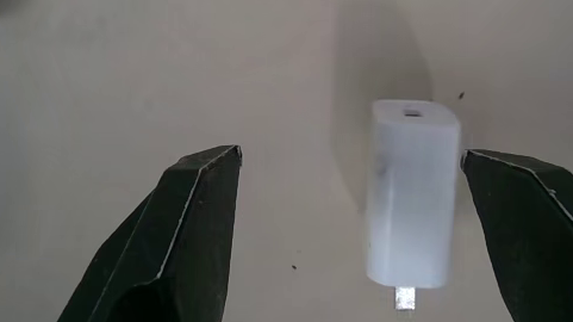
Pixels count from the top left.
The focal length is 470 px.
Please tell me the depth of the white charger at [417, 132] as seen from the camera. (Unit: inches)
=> 4.5 in.
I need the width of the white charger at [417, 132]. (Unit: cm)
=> 2.1 cm.
